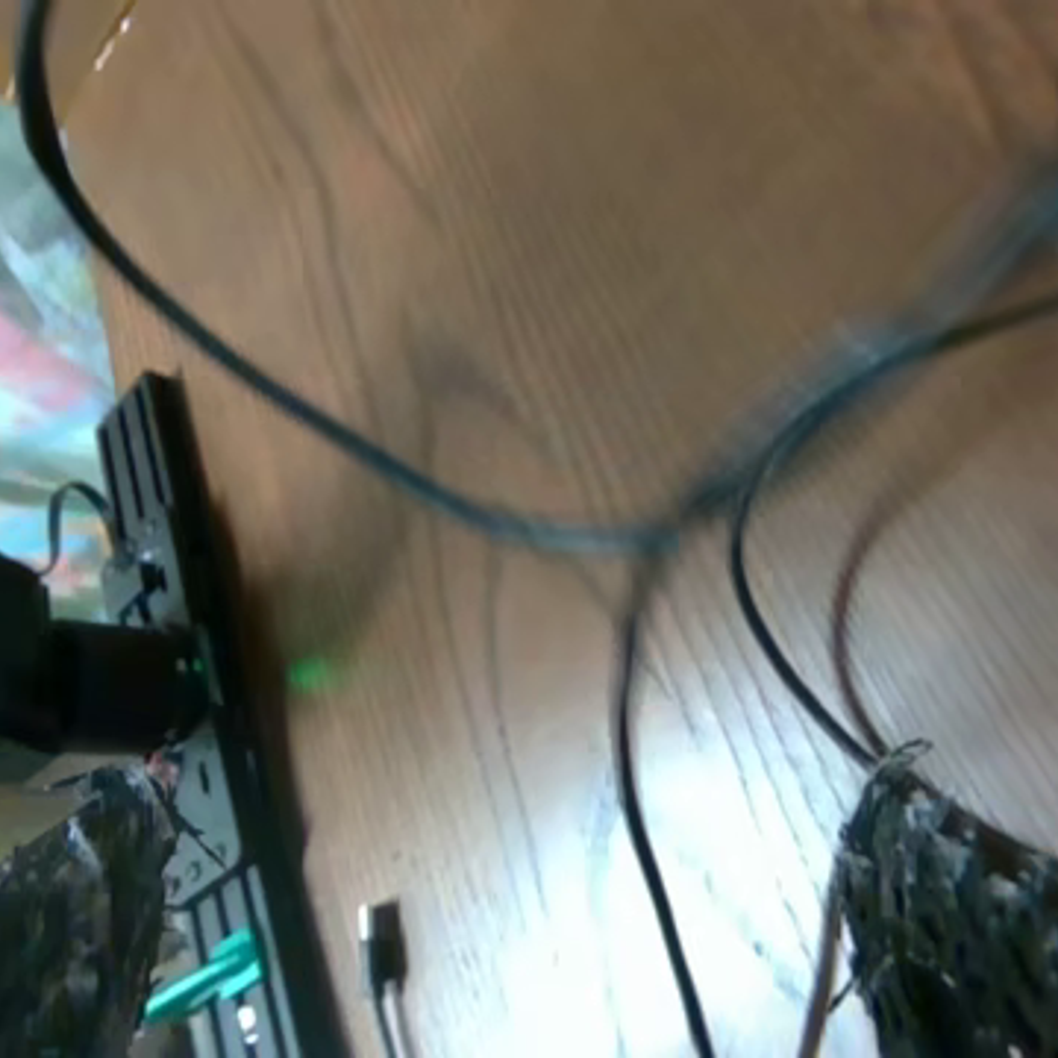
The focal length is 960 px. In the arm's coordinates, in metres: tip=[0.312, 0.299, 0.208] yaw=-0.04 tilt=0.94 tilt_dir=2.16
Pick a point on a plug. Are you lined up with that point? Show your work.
Plug: pixel (383, 947)
Spot straight below the gripper: (989, 829)
Gap right in the picture ≈ -0.235 m
Gap up in the picture ≈ -0.049 m
Picture right, in the arm's axes = (cos(yaw), sin(yaw)) = (cos(-0.04), sin(-0.04)) = (0.999, -0.040)
Picture up, in the arm's axes = (-sin(yaw), cos(yaw)) = (0.040, 0.999)
Move = gap right · picture right + gap up · picture up = -0.235 · (0.999, -0.040) + (-0.049) · (0.040, 0.999) = (-0.237, -0.040) m
New position = tip + move = (0.312, 0.299) + (-0.237, -0.040) = (0.075, 0.259) m
Length of the move = √((-0.237)² + (-0.040)²) = 0.240 m
Lined up (within 0.02 m)? 0.240 ≥ 0.02, so no
